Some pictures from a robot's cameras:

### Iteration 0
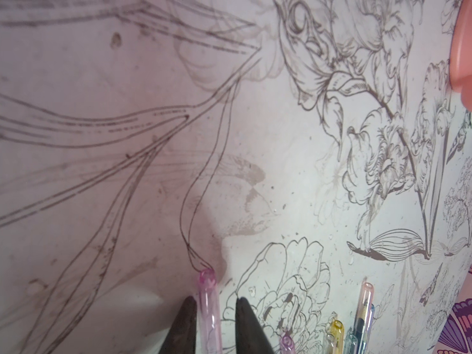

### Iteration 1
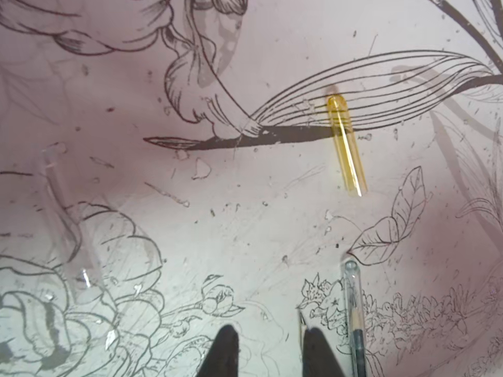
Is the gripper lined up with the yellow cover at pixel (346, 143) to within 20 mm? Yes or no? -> no
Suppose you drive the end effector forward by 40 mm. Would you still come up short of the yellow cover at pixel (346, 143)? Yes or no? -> yes
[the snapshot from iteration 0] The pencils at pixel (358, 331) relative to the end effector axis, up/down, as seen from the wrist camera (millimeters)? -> 121 mm down.
